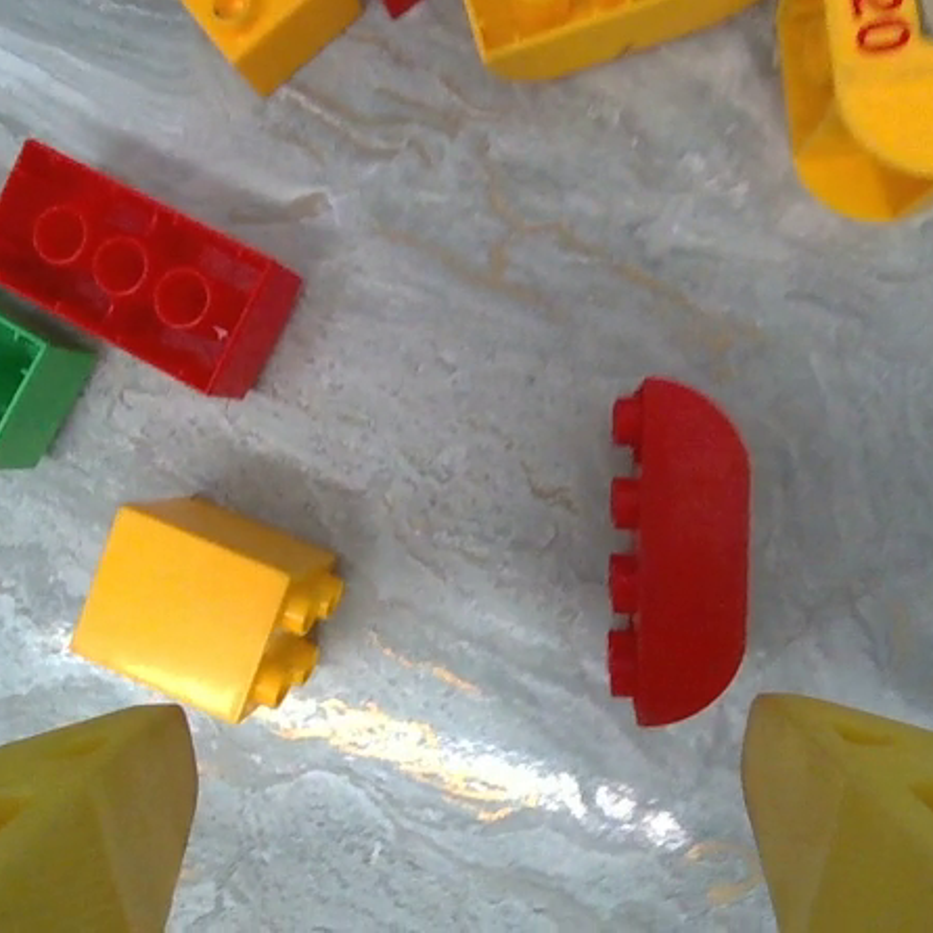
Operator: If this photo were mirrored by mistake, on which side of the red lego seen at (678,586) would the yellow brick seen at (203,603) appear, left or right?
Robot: right
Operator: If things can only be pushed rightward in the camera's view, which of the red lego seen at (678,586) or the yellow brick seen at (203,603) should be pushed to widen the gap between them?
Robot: the red lego
